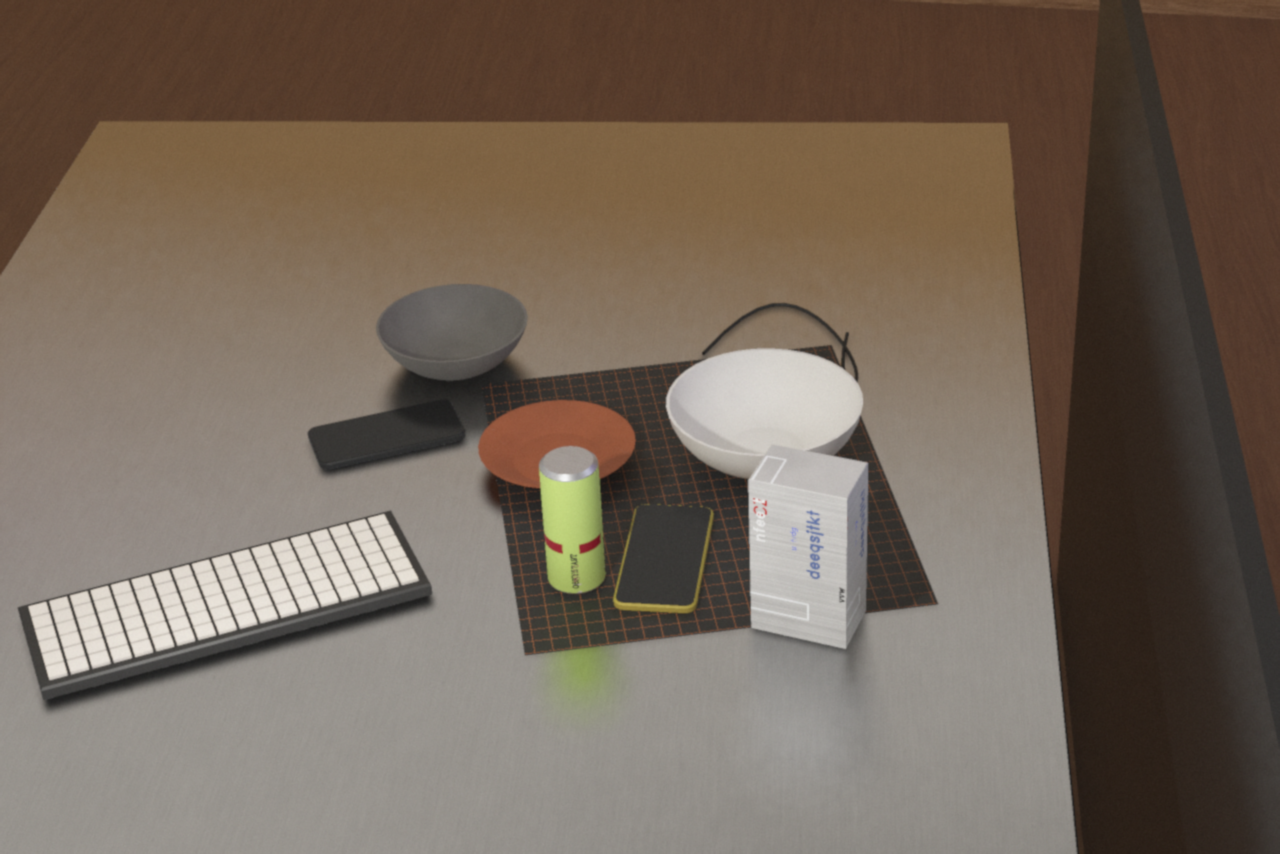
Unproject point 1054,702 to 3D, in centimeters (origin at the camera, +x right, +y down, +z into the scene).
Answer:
(35.3, 23.5, 194.3)

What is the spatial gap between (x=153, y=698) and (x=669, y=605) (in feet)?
1.521

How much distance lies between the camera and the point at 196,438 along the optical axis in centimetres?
233.9

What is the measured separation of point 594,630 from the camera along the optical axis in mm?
2049

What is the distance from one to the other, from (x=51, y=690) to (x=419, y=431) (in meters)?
0.489

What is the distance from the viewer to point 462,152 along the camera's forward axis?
2.856 m

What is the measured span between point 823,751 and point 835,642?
13.6 cm

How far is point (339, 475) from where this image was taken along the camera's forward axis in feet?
7.456

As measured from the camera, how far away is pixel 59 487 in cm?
227.6

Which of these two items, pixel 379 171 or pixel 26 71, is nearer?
pixel 379 171

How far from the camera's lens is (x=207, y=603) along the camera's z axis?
208.0 centimetres

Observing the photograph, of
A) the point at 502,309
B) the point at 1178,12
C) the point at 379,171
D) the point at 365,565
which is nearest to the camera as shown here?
the point at 365,565

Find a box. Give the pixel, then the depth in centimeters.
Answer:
(808, 545), 196.4 centimeters

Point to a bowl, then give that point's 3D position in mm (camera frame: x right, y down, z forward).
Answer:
(762, 407), at (124, -20, 2317)

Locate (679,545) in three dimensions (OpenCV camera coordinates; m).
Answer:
(0.037, 0.111, 2.136)

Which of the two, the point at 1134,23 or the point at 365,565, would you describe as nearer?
the point at 365,565

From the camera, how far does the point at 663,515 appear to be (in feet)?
7.141

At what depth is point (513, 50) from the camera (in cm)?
486.9

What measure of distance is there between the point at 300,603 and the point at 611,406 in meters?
0.436
